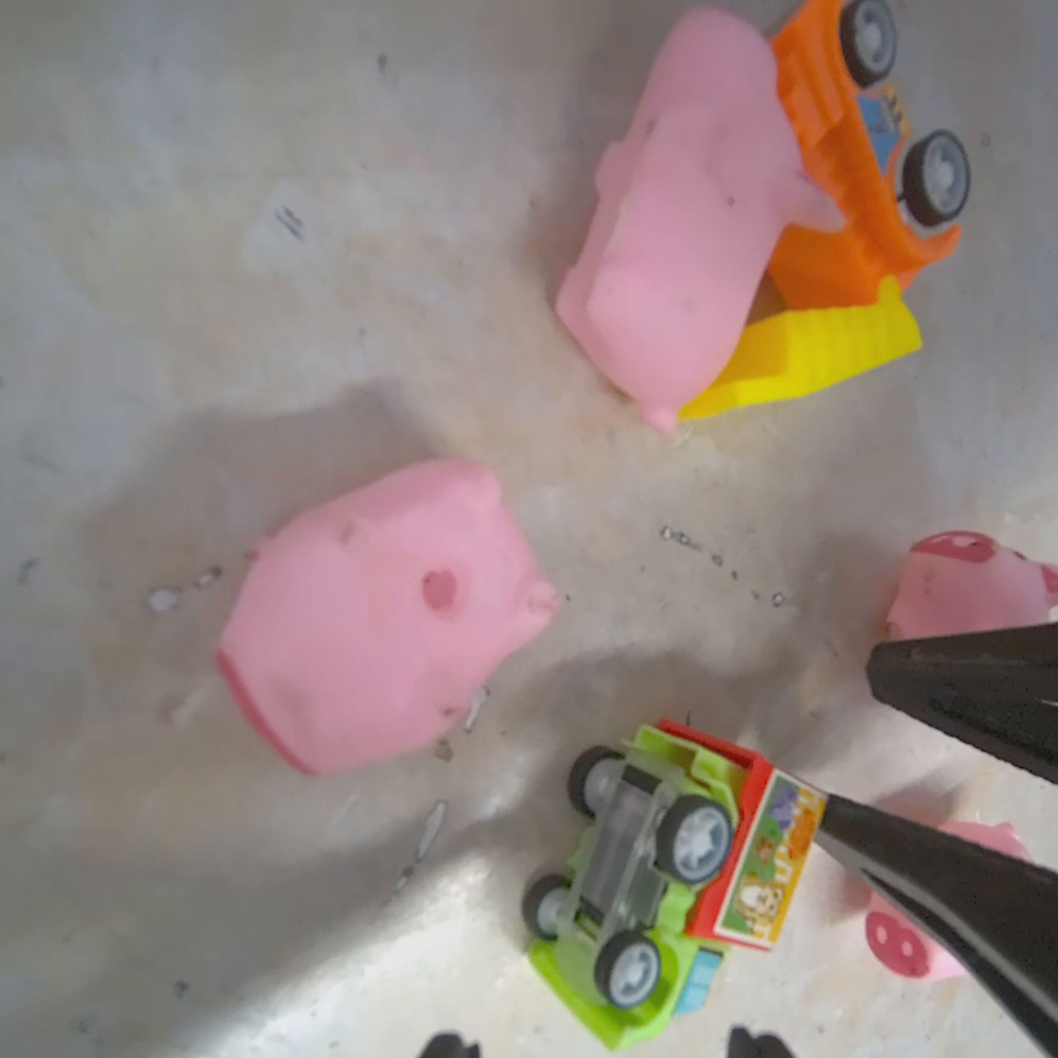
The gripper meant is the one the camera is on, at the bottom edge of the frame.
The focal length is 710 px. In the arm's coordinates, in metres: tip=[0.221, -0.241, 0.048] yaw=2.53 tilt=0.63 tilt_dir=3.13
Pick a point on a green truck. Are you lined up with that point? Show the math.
Green truck: pixel (643, 891)
Going straight down, the gripper lands at: (475, 921)
Error right in the image ≈ 0.018 m
Error up in the image ≈ 0.011 m
Image right, in the arm's axes = (cos(yaw), sin(yaw)) = (cos(2.53), sin(2.53)) = (-0.819, 0.574)
Image up, in the arm's axes = (-sin(yaw), cos(yaw)) = (-0.574, -0.819)
Move = error right × image right + error up × image up = 0.018 × (-0.819, 0.574) + 0.011 × (-0.574, -0.819) = (-0.021, 0.001) m
Goal = tip + move = (0.221, -0.241) + (-0.021, 0.001) = (0.200, -0.240) m
Distance to move = √((-0.021)² + 0.001²) = 0.021 m
Lined up (within 0.02 m)? 0.021 ≥ 0.02, so no
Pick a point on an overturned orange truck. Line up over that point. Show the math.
Overturned orange truck: pixel (865, 162)
Going straight down, the gripper lands at: (475, 921)
Error right in the image ≈ 0.052 m
Error up in the image ≈ 0.114 m
Image right, in the arm's axes = (cos(yaw), sin(yaw)) = (cos(2.53), sin(2.53)) = (-0.819, 0.574)
Image up, in the arm's axes = (-sin(yaw), cos(yaw)) = (-0.574, -0.819)
Move = error right × image right + error up × image up = 0.052 × (-0.819, 0.574) + 0.114 × (-0.574, -0.819) = (-0.108, -0.064) m
Goal = tip + move = (0.221, -0.241) + (-0.108, -0.064) = (0.113, -0.305) m
Distance to move = √((-0.108)² + (-0.064)²) = 0.126 m
Lined up already (within 0.02 m)? 0.126 ≥ 0.02, so no
